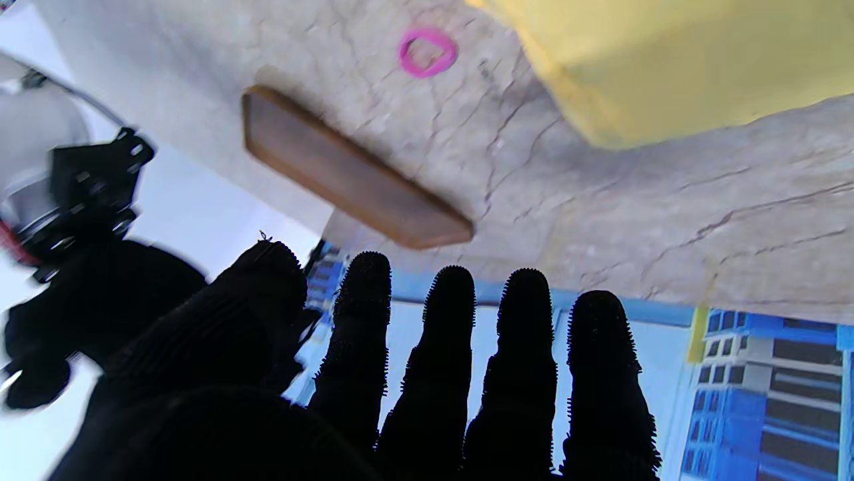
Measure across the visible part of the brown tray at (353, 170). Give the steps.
Actual size ≈ 31.1 cm
Edge pixels: (241, 107), (450, 245)
Apparent size = √((450 - 241)² + (245 - 107)²) = 250 px
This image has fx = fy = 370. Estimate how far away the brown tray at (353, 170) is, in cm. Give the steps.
Distance = focal length · actual size / apparent size = 370 · 31.1 / 250 = 46.0 cm
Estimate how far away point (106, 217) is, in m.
0.23
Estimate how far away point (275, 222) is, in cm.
109.8
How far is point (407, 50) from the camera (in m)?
0.24
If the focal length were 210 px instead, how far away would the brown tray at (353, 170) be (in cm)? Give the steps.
Distance = focal length · actual size / apparent size = 210 · 31.1 / 250 = 26.1 cm
